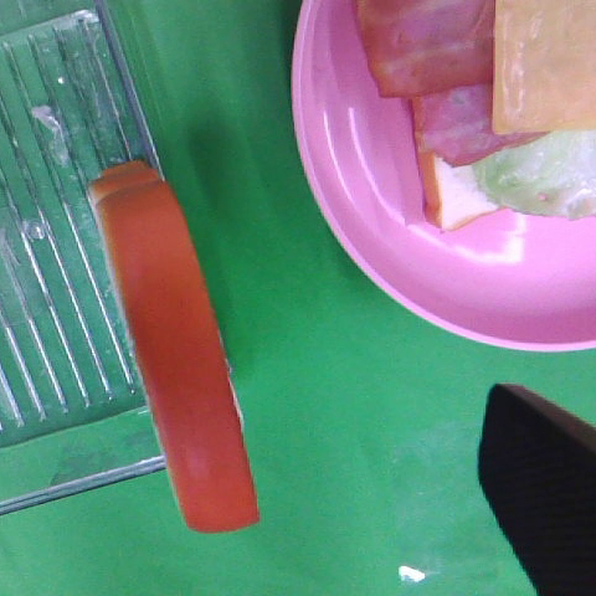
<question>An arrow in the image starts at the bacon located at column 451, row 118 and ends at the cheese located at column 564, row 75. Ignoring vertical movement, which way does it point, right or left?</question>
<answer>right</answer>
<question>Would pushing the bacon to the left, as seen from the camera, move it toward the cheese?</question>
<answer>no</answer>
